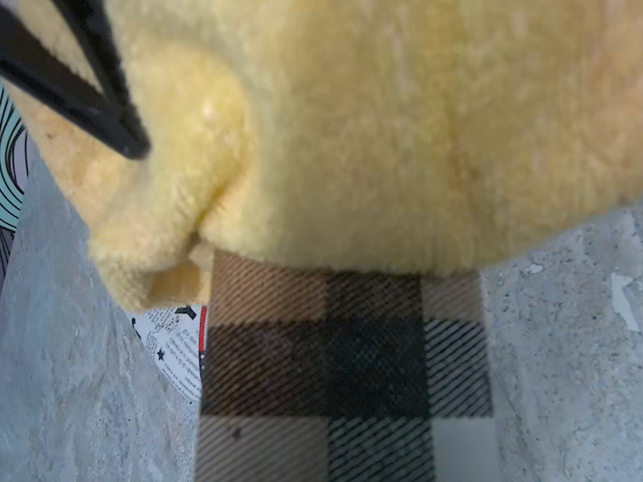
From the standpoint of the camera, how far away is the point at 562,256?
0.175 metres

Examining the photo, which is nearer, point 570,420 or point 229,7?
point 229,7

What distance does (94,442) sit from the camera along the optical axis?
40.4 centimetres

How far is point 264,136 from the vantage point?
0.064 m

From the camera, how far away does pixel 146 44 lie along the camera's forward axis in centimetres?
6.6

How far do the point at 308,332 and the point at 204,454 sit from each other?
25mm

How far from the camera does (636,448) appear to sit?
15.0 centimetres

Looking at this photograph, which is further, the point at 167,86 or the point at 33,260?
the point at 33,260

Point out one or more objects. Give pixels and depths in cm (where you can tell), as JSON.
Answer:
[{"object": "brown-and-white plaid eyeglass case", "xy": [347, 406]}, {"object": "yellow cloth", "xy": [398, 53], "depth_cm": 5.5}]

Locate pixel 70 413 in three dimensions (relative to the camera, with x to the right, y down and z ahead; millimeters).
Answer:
(-261, 170, 438)

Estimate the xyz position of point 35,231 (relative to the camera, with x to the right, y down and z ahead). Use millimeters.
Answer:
(-345, -9, 525)

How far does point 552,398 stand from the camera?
0.557 feet

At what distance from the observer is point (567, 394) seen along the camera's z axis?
167mm

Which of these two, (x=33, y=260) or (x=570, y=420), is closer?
(x=570, y=420)

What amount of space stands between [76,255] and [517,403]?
449mm

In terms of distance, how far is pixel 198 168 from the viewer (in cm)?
7.1

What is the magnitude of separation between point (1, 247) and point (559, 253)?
2.106 feet

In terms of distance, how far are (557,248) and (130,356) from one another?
35.3cm
